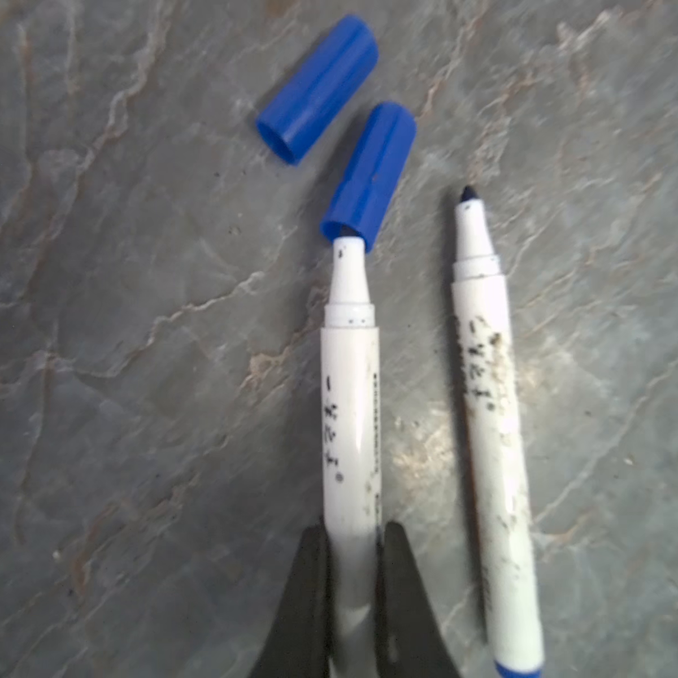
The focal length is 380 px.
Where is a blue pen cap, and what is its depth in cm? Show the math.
Pixel: (373, 173)
Endpoints: (348, 165), (396, 186)
Size in the image = √((396 − 348)² + (186 − 165)²) = 52 px
Actual size ≈ 1.3 cm
Distance from the camera = focal length × actual size ÷ size in the image = 380 × 1.3 ÷ 52 = 9.5 cm
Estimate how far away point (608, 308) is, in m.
0.114
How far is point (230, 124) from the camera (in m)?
0.101
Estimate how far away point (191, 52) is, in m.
0.100
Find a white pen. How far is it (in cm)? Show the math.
Pixel: (479, 288)
Endpoints: (468, 435), (520, 430)
Size in the image = √((520 − 468)² + (435 − 430)²) = 52 px
Actual size ≈ 1.3 cm
Distance from the camera = focal length × actual size ÷ size in the image = 380 × 1.3 ÷ 52 = 9.5 cm
